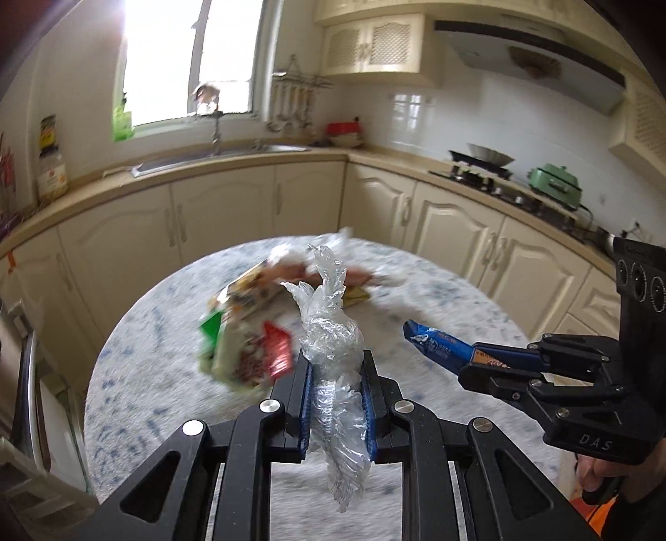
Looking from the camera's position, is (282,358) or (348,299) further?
(348,299)

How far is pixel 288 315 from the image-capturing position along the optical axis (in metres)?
0.32

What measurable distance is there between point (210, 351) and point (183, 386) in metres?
0.05

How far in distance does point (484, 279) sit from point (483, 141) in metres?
0.87

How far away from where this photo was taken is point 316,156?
1.06m

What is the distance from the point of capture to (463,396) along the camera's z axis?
23.6 centimetres

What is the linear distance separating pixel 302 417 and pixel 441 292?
0.36m

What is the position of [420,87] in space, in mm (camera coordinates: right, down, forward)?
(551, -1317, 1225)

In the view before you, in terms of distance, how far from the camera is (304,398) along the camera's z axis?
0.298 ft

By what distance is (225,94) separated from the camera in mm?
1136

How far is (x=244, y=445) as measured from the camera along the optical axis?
2.45 inches

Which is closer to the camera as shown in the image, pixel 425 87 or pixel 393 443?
pixel 393 443

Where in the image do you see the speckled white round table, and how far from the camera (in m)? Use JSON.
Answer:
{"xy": [437, 300], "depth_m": 0.372}

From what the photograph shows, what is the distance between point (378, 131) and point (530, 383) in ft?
6.26

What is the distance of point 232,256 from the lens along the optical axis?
0.42 metres

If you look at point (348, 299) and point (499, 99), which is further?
point (499, 99)

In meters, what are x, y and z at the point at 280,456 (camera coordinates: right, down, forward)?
(-0.017, 0.051, 0.069)

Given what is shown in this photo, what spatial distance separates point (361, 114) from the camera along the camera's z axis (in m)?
1.60
